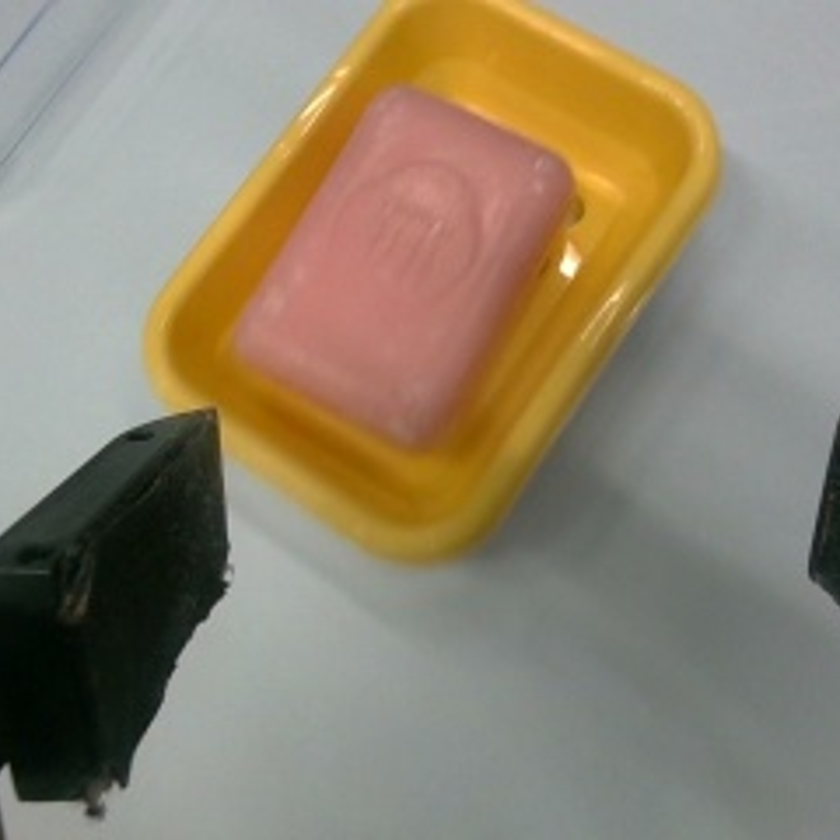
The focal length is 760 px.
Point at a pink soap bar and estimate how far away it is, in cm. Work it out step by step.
Pixel: (414, 257)
Opposite edges: (325, 403), (490, 123)
Span in the image = √((490 − 325)² + (403 − 123)²) = 325 px
True span ≈ 7.3 cm
Depth = focal length × true span / span in the image = 760 × 7.3 / 325 = 17.1 cm
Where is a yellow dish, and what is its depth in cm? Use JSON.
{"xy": [673, 159], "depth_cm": 17.8}
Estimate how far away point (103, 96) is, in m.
0.226
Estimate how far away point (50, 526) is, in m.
0.068
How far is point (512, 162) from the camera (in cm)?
16.8
